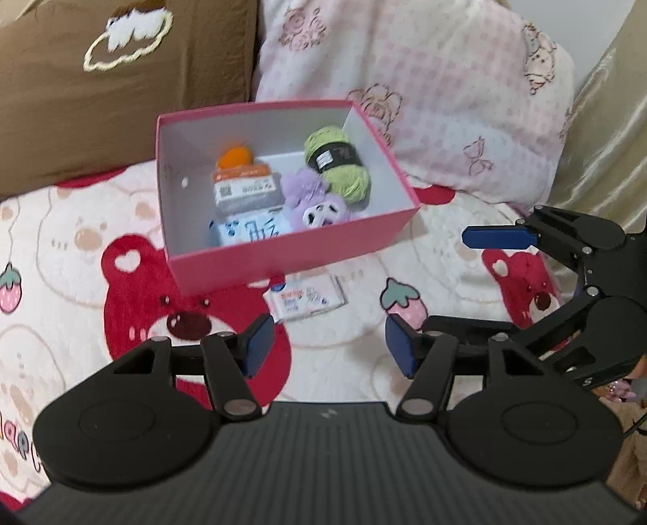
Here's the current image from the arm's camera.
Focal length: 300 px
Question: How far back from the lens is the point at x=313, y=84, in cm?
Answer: 40.4 centimeters

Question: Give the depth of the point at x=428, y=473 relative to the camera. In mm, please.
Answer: 41 millimeters

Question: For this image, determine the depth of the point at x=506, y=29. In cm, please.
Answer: 34.3 centimeters

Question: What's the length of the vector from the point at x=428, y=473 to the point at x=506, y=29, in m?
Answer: 0.585 meters

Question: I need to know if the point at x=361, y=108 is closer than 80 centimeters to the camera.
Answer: yes

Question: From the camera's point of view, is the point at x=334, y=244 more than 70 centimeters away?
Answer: no

